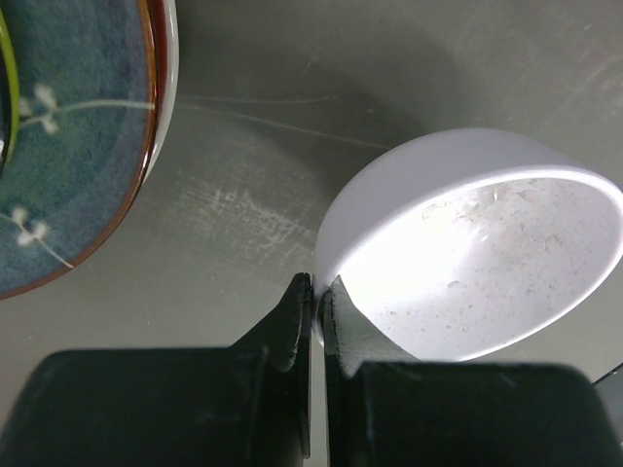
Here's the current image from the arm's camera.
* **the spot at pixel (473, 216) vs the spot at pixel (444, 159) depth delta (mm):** 58
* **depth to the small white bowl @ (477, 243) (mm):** 172
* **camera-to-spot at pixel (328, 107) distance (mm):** 165
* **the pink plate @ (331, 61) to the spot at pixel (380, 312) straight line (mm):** No pink plate visible.
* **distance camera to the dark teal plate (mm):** 131
